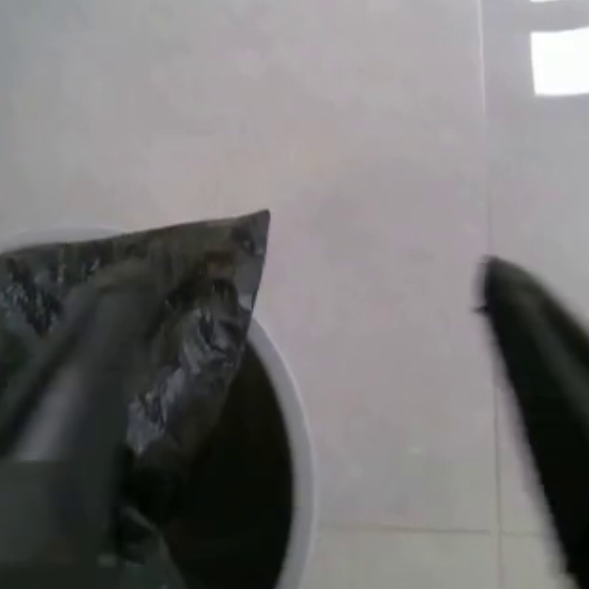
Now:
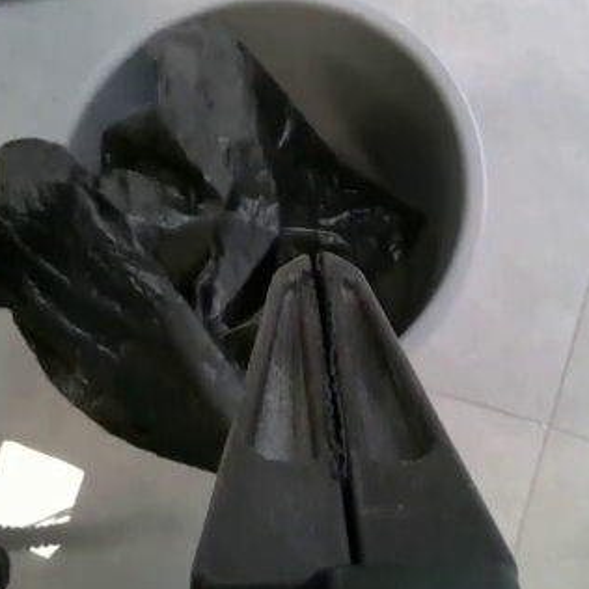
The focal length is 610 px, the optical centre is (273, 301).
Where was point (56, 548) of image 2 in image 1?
out of view
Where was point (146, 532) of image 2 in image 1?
out of view
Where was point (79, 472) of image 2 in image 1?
out of view
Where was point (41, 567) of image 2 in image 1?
out of view
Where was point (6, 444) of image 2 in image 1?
out of view
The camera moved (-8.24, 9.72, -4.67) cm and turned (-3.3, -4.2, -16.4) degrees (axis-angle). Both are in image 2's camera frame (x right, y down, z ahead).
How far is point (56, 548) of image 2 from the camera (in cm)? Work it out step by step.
Match in image 1: out of view, so can't triangulate
Depth ≈ 53.8 cm
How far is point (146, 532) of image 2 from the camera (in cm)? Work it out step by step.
Match in image 1: out of view, so can't triangulate
Depth ≈ 53.8 cm
